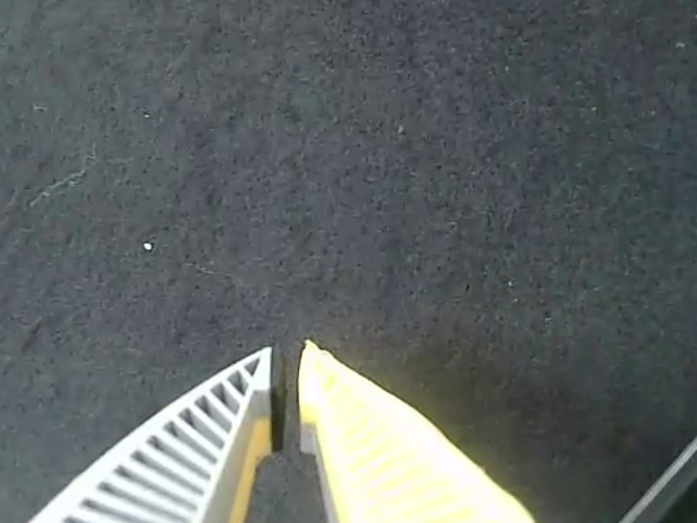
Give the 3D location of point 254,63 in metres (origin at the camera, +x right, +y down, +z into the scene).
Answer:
(-0.028, -0.059, 0.194)

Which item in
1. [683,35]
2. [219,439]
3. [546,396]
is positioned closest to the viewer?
[219,439]

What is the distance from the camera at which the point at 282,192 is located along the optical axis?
179 millimetres

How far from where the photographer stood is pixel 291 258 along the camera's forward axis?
17.3 cm

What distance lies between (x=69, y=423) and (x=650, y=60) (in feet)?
0.585

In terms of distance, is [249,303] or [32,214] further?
[32,214]

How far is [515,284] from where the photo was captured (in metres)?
0.161

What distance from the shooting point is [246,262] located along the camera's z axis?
0.174 meters

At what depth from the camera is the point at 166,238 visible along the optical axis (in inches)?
7.12

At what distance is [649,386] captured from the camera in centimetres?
14.9

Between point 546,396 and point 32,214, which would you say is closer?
point 546,396

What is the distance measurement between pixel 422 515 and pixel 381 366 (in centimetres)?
7.4

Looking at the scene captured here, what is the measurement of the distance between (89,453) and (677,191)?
160mm

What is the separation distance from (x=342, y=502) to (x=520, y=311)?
8.2 cm

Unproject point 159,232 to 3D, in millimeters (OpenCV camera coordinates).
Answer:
(-54, -8, 182)

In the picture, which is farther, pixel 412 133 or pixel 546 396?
pixel 412 133

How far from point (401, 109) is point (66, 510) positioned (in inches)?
5.24

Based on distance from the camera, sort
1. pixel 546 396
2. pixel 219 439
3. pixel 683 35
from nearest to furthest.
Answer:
pixel 219 439 < pixel 546 396 < pixel 683 35

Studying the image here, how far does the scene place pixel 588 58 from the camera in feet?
0.578

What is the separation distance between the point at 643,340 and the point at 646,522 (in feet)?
0.127

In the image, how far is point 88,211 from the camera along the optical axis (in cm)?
18.8

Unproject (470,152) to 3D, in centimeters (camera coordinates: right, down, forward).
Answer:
(3.2, -2.9, 17.3)

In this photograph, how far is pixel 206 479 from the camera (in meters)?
0.092
